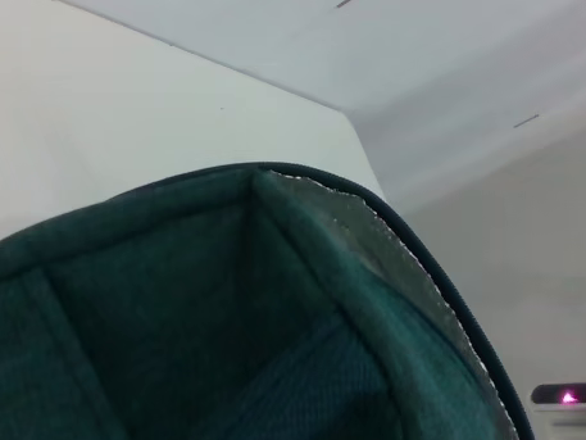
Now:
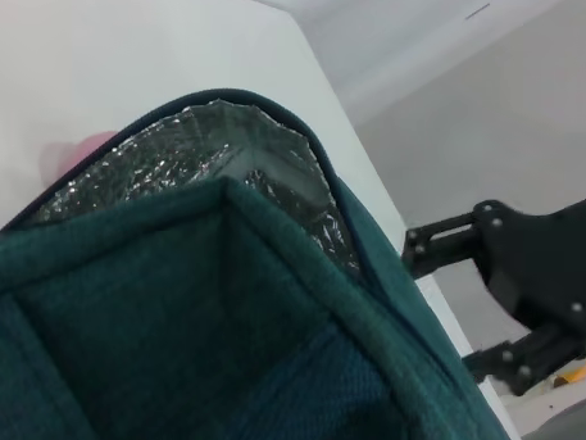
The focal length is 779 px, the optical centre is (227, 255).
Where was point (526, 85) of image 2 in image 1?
[570, 193]
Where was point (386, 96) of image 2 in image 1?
[430, 193]
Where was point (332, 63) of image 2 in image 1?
[381, 160]
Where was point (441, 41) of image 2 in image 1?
[488, 146]
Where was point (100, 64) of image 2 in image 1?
[172, 157]
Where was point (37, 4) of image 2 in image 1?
[122, 101]
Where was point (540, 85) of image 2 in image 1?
[584, 194]
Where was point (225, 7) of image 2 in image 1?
[286, 106]
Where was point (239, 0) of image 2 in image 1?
[299, 101]
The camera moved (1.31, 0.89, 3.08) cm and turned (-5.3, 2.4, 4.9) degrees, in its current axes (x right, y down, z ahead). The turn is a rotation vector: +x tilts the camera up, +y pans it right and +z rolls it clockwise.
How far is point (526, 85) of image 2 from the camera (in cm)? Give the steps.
In image 1: (570, 193)
Lens distortion: small
Without the rotation = (570, 193) rotated by (5.3, -2.4, -4.9) degrees = (526, 94)
Disparity in y = 94 - 85 = 9 px, too small to triangulate
Estimated depth: about 150.6 cm
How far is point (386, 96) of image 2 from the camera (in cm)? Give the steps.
In image 1: (430, 193)
Lens distortion: small
Without the rotation = (430, 193) rotated by (5.3, -2.4, -4.9) degrees = (389, 105)
Disparity in y = 105 - 96 = 9 px, too small to triangulate
Estimated depth: about 150.4 cm
